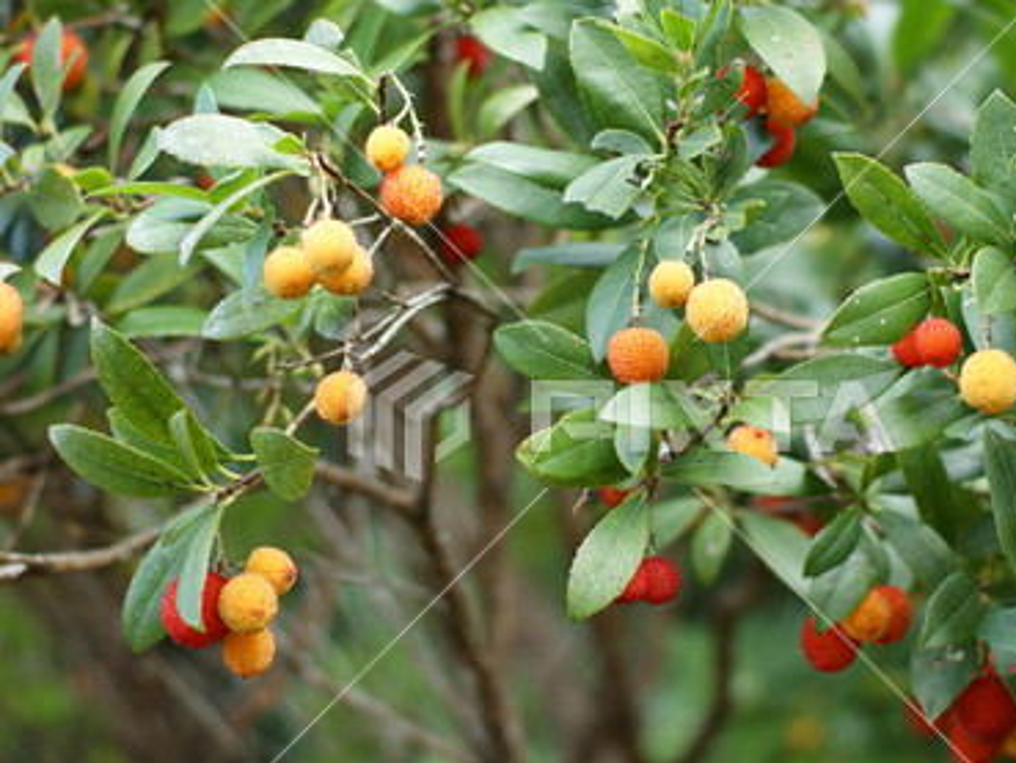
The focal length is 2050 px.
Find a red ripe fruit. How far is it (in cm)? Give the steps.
Location: (207, 615)
Opposite edges: (174, 640), (227, 579)
Apparent size = sqrt((227 - 174)^2 + (640 - 579)^2) = 81 px
True size ≈ 2.2 cm
Distance = focal length * true size / apparent size = 2050 * 2.2 / 81 = 55.7 cm
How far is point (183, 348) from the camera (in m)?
0.72
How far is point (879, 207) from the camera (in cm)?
56.0
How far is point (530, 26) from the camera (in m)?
0.61
